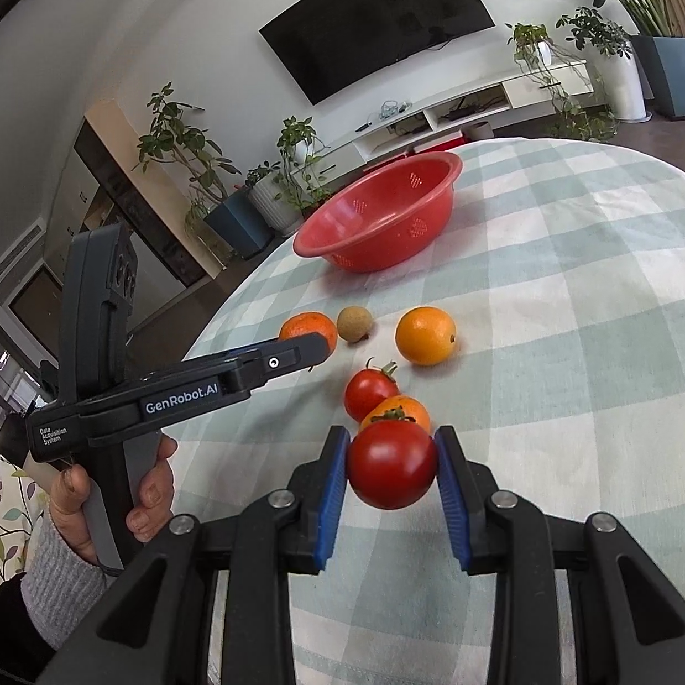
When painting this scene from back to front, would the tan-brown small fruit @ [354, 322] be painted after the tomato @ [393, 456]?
No
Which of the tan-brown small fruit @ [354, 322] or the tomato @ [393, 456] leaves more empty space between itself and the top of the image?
The tomato
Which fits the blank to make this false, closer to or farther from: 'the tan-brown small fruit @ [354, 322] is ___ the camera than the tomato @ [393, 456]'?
Closer to
